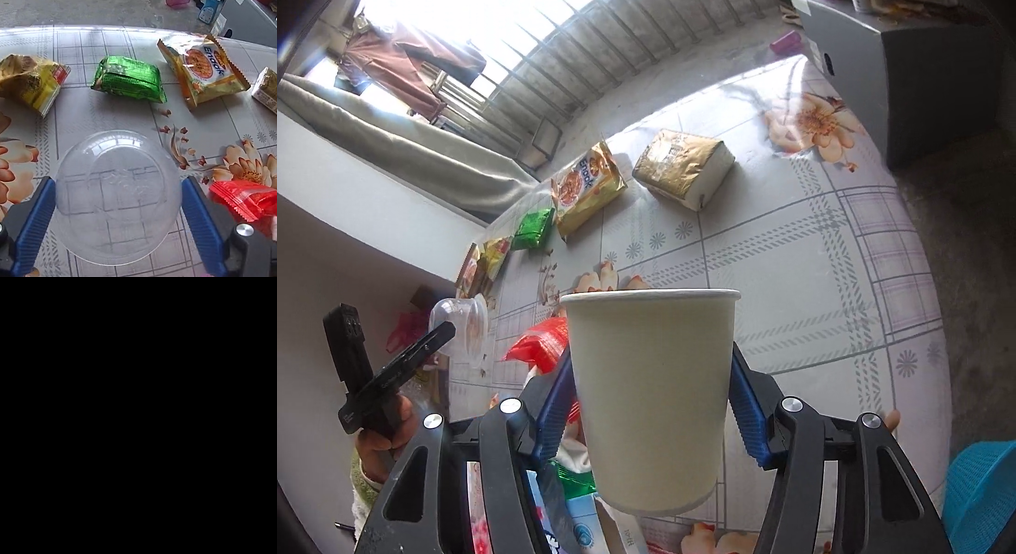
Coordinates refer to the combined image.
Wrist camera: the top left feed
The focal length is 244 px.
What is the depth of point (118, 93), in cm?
24.4
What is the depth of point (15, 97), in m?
0.219
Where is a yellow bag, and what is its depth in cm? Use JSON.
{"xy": [28, 84], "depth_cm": 21.2}
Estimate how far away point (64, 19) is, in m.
1.067
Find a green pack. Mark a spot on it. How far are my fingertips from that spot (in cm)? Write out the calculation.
Where the fingertips would meet: at (114, 186), depth ≈ 13.1 cm
Green pack: at (129, 79), depth ≈ 24.0 cm
Ahead = object depth - fingertip depth = 24.0 - 13.1 = 10.9 cm
Right of the fingertips ≈ 1.4 cm
Down from the fingertips ≈ -7.8 cm
Straight-line distance = √(ahead² + right² + down²) = √(10.9² + 1.4² + (-7.8)²) = 13.5 cm
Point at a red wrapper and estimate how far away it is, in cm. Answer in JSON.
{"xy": [253, 200], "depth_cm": 16.8}
